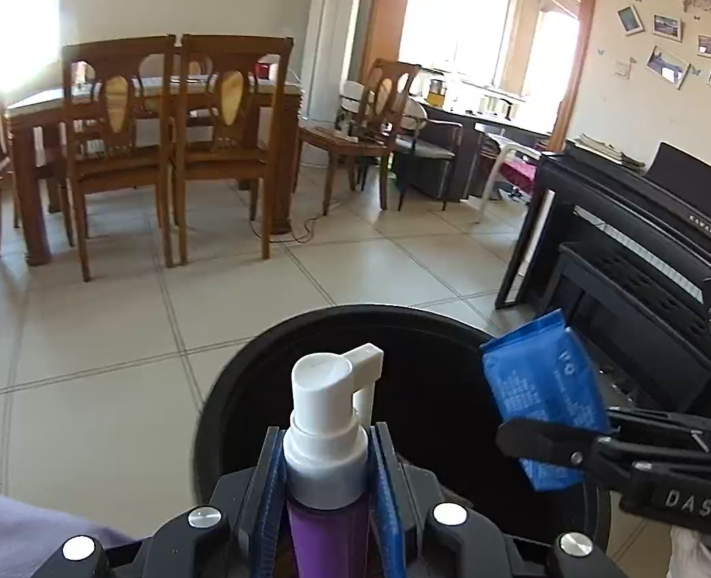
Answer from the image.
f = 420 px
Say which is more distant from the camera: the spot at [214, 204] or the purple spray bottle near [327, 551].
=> For the spot at [214, 204] versus the purple spray bottle near [327, 551], the deeper object is the spot at [214, 204].
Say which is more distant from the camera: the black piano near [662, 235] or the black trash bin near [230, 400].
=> For the black piano near [662, 235] versus the black trash bin near [230, 400], the deeper object is the black piano.
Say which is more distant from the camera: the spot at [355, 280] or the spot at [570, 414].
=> For the spot at [355, 280] versus the spot at [570, 414], the deeper object is the spot at [355, 280].
